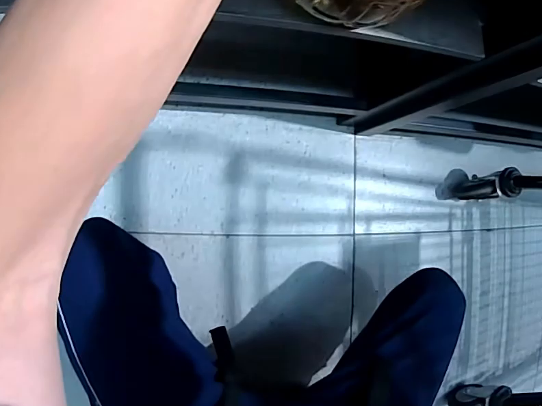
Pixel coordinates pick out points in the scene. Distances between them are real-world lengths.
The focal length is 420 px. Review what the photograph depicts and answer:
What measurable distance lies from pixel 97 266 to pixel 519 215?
94.6 centimetres

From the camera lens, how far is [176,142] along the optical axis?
2.376 feet

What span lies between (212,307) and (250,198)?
20.9cm

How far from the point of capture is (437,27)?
368mm

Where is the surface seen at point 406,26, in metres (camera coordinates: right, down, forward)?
(0.130, -0.168, 0.363)

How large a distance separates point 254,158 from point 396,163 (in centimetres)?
29.8

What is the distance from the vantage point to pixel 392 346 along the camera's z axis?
0.544 meters

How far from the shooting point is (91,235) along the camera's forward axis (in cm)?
46.8

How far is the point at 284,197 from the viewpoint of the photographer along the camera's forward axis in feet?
2.538

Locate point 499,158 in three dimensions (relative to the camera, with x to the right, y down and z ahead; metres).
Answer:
(0.565, -0.102, 0.927)

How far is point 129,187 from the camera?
0.696 metres

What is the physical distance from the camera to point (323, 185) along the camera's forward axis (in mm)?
793

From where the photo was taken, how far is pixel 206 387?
1.535 ft

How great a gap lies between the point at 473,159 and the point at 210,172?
598 millimetres

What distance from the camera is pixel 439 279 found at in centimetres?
59.2

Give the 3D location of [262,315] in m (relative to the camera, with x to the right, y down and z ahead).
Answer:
(-0.016, 0.208, 0.759)
